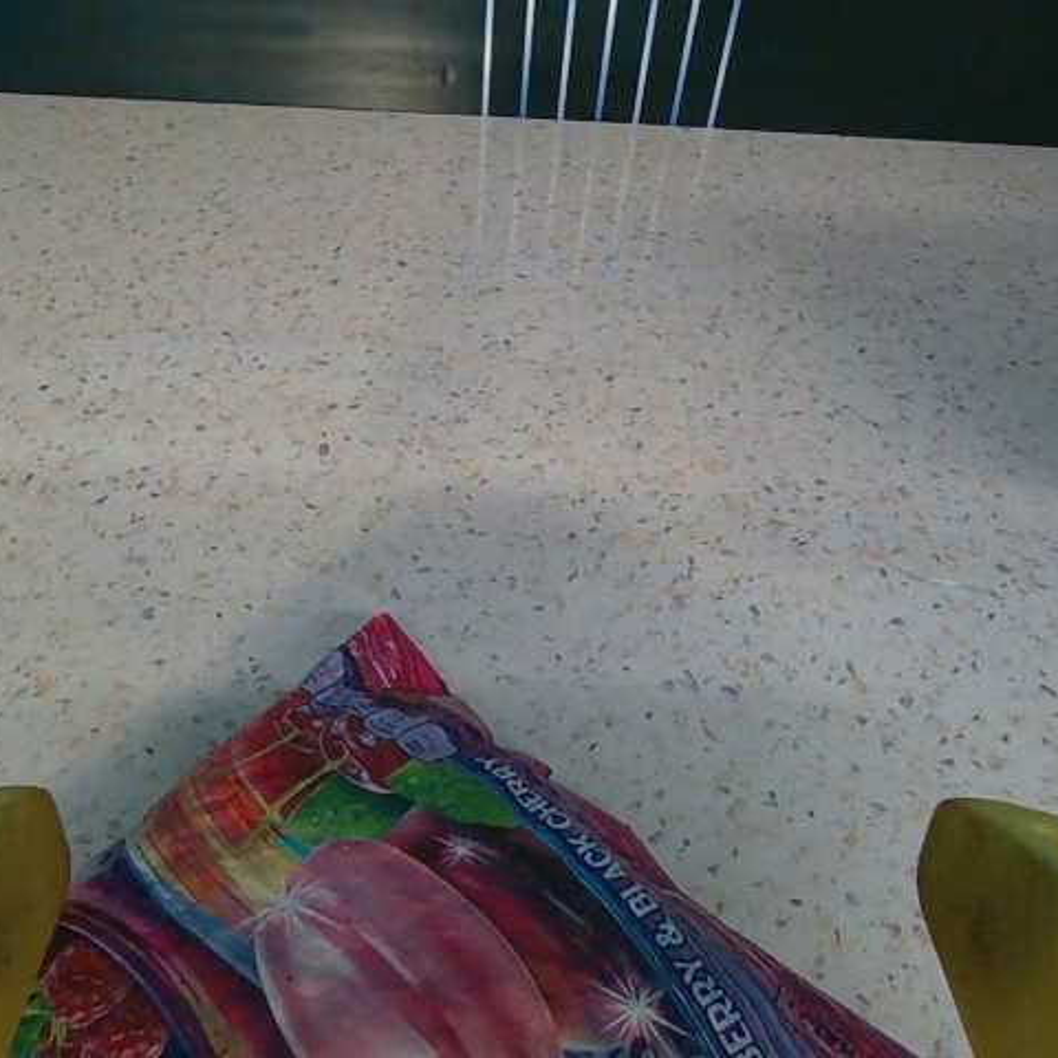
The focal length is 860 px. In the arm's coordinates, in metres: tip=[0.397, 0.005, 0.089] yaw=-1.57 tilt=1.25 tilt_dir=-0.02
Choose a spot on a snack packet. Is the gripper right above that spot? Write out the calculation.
Snack packet: pixel (435, 882)
Spot straight below the gripper: (474, 968)
Error right in the image ~ -0.006 m
Error up in the image ~ 0.012 m
Image right, in the arm's axes = (cos(yaw), sin(yaw)) = (cos(-1.57), sin(-1.57)) = (0.001, -1.000)
Image up, in the arm's axes = (-sin(yaw), cos(yaw)) = (1.000, 0.001)
Move = error right * image right + error up * image up = -0.006 * (0.001, -1.000) + 0.012 * (1.000, 0.001) = (0.012, 0.006) m
Target = tip + move = (0.397, 0.005) + (0.012, 0.006) = (0.409, 0.011) m
Distance to move = sqrt(0.012**2 + 0.006**2) = 0.013 m
Lined up (within 0.02 m)? 0.013 < 0.02, so yes
